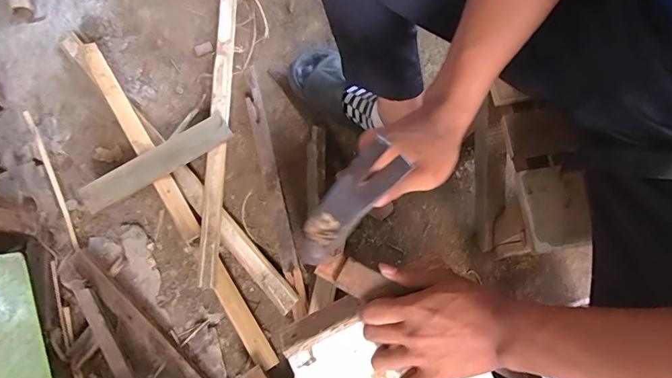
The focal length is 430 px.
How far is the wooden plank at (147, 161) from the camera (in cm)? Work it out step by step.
Edges: (80, 206), (227, 124)
Actual size ~ 28.8 cm
Size in the image = sqrt((227 - 80)**2 + (206 - 124)**2) = 168 px
Distance from the camera = focal length * actual size / size in the image = 430 * 28.8 / 168 = 73.7 cm
